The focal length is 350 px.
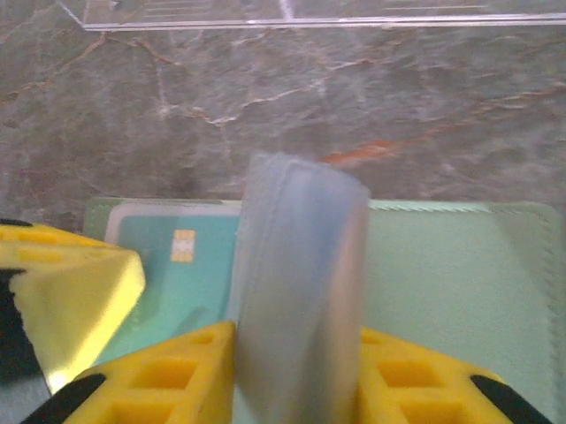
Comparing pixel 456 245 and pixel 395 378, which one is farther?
pixel 456 245

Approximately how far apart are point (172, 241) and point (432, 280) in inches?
3.32

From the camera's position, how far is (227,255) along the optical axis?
11.0 cm

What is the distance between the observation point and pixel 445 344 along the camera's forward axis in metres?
0.10

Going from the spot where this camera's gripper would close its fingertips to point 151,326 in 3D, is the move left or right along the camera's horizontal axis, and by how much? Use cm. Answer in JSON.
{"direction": "left", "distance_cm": 4.6}

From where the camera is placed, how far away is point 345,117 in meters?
0.12

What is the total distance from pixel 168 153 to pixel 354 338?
0.10 metres

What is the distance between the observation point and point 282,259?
0.253 ft

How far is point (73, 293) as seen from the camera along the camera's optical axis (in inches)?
3.43

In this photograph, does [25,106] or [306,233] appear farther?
[25,106]

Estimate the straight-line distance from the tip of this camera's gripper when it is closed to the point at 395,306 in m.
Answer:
0.04

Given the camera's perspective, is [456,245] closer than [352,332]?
No

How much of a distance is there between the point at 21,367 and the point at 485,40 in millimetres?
155

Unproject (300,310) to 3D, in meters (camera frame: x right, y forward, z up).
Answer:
(0.003, 0.071, -0.021)

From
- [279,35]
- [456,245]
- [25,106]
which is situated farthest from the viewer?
[25,106]

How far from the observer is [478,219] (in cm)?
10.1

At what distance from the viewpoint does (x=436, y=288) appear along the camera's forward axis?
10.2 cm

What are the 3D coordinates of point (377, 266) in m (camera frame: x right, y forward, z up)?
(0.028, 0.107, -0.018)

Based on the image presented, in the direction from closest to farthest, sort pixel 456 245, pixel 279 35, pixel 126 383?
pixel 126 383
pixel 456 245
pixel 279 35

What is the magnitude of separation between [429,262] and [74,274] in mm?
98

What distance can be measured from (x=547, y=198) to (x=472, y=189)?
0.02 m

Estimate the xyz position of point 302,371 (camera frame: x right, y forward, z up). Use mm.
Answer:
(3, 70, -33)

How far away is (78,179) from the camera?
0.14 metres

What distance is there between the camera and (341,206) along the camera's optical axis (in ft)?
0.24

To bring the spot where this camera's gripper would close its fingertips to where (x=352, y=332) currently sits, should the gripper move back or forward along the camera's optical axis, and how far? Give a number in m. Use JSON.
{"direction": "back", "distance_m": 0.023}

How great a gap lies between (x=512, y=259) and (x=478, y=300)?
15 mm

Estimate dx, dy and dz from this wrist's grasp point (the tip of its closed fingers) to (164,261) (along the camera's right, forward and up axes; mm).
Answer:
(-42, 24, 17)
